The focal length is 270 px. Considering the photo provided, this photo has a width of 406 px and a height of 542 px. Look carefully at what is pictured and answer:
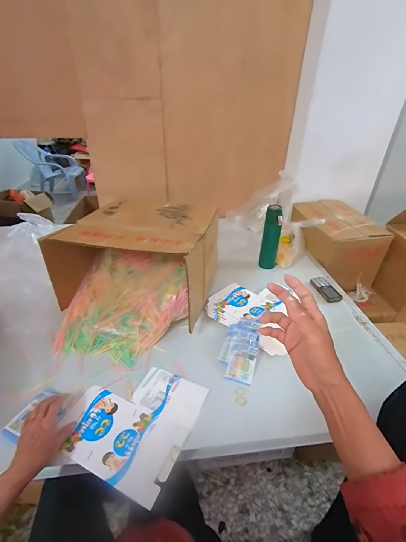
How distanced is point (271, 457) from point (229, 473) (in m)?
0.18

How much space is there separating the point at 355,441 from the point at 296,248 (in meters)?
0.83

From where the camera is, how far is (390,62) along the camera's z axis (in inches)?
41.97

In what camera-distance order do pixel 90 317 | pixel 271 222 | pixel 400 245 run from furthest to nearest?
pixel 400 245, pixel 271 222, pixel 90 317

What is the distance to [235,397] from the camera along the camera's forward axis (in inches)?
24.36

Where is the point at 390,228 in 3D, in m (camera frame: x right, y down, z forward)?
(0.770, -0.174, 1.100)

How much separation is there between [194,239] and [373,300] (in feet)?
2.95

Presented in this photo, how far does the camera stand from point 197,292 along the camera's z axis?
73.5 centimetres

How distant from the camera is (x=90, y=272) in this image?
0.88m

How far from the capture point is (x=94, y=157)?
1263mm

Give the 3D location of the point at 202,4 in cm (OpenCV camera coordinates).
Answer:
(-0.2, -101.9, 102.5)

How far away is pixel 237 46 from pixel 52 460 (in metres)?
1.53

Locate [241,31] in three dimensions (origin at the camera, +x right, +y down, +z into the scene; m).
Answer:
(0.163, -1.000, 1.121)

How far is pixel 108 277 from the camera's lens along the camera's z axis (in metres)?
0.87

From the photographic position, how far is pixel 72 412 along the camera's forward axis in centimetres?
57.8

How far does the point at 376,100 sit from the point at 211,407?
1.38 m

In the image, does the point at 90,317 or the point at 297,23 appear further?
the point at 297,23

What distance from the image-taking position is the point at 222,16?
42.04 inches

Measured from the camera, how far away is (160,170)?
1.30m

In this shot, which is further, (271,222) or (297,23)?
(297,23)

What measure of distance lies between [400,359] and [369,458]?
1.735 ft

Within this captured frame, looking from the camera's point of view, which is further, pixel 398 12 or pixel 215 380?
pixel 398 12

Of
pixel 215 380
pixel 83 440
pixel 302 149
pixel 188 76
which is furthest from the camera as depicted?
pixel 302 149
